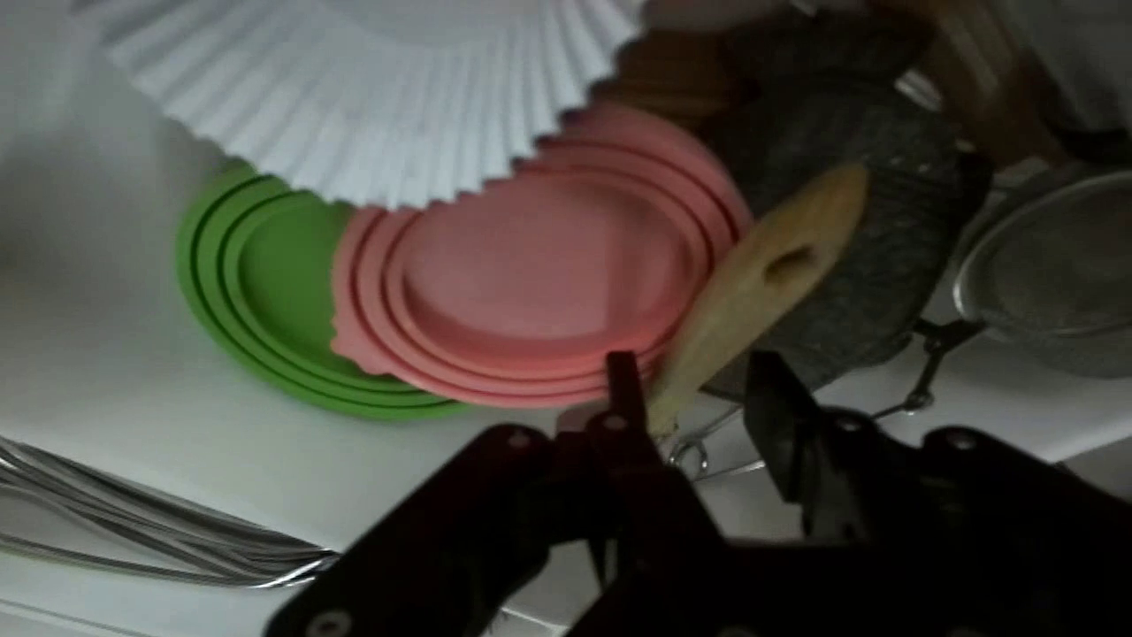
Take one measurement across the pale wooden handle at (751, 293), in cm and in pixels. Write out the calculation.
Actual span ≈ 1.9 cm
Endpoints: (721, 264), (778, 320)
Apparent span = √((778 - 721)² + (320 - 264)²) = 80 px
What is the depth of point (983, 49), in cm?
12.3
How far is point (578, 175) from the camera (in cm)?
12.8
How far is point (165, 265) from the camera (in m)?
0.167
